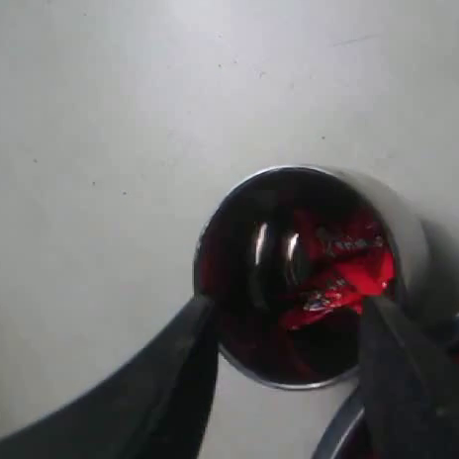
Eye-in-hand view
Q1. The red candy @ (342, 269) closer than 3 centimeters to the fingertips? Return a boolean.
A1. False

